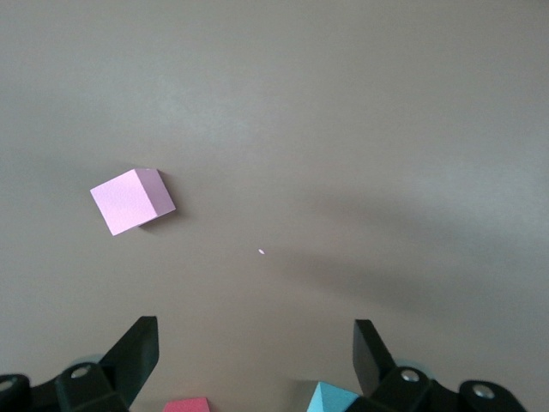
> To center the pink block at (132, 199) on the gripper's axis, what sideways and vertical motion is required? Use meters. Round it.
left: 0.16m and up: 0.05m
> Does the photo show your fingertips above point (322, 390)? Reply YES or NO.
YES
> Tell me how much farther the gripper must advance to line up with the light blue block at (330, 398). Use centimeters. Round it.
25cm
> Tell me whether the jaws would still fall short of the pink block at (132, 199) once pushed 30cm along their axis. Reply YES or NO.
NO
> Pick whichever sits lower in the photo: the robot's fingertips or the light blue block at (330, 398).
the light blue block at (330, 398)
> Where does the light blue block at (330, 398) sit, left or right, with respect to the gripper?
right
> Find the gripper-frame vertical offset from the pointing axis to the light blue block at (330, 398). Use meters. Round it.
down: 0.21m
